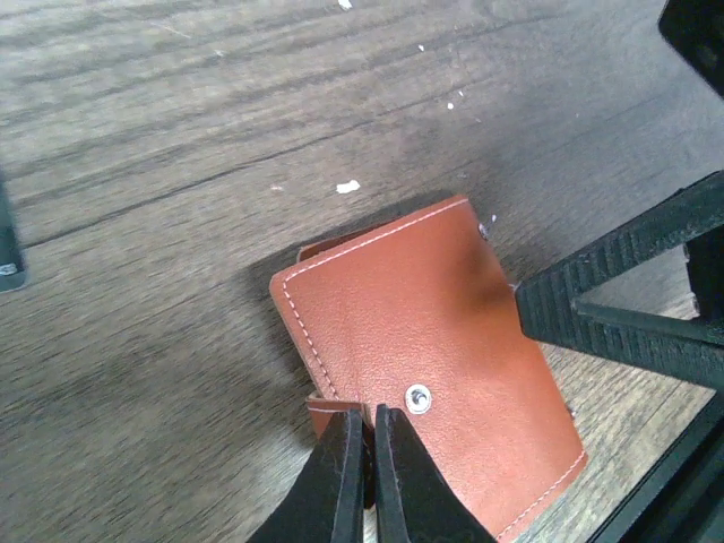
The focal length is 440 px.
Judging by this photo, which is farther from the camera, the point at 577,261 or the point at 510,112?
the point at 510,112

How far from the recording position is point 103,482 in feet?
0.376

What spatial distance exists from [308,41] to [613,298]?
16.5 cm

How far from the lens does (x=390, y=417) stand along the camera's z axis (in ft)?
0.280

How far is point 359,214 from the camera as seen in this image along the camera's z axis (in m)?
0.157

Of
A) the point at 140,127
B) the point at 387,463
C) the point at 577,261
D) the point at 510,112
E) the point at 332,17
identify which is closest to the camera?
the point at 387,463

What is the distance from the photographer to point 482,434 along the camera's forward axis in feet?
0.453

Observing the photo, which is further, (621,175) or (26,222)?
(621,175)

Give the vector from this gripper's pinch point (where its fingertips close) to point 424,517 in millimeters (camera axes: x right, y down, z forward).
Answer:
(6, -5, -42)

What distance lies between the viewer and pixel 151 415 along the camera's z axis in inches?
4.78

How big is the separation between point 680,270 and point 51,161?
259 millimetres

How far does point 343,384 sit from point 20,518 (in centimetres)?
8.5

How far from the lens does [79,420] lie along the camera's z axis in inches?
4.54

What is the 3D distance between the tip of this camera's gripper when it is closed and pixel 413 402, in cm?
3.8

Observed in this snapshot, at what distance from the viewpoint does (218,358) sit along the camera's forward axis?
0.429 ft

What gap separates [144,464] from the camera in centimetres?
11.9

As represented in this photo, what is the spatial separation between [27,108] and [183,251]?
0.059 m

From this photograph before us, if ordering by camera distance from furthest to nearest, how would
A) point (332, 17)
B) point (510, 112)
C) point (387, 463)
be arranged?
point (510, 112) > point (332, 17) > point (387, 463)

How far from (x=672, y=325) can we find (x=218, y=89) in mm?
153

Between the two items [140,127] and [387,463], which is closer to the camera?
[387,463]

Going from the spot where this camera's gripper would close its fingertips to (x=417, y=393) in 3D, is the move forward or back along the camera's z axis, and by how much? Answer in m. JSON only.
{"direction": "forward", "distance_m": 0.037}

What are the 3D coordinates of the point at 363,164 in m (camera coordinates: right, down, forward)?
(-0.001, -0.040, 0.162)

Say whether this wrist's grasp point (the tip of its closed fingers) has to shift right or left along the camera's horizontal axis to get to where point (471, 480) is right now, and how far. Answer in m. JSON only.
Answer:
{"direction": "right", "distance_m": 0.031}

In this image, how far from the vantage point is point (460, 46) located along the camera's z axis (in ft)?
0.627

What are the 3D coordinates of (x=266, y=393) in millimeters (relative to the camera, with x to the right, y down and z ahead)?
(-30, 36, 134)

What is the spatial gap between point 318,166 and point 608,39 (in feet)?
0.601

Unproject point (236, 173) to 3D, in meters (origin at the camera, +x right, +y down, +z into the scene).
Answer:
(-0.042, -0.033, 0.144)
